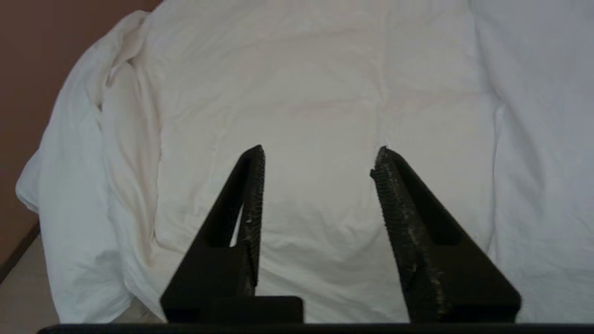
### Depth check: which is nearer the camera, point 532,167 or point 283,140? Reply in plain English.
The nearer one is point 532,167.

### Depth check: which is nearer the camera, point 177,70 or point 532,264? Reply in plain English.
The nearer one is point 532,264.

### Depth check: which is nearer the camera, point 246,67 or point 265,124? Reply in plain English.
The nearer one is point 265,124.

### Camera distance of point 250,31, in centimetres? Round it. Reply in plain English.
Around 88 cm.

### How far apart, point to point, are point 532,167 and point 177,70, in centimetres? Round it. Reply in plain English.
Somewhere around 84 cm.

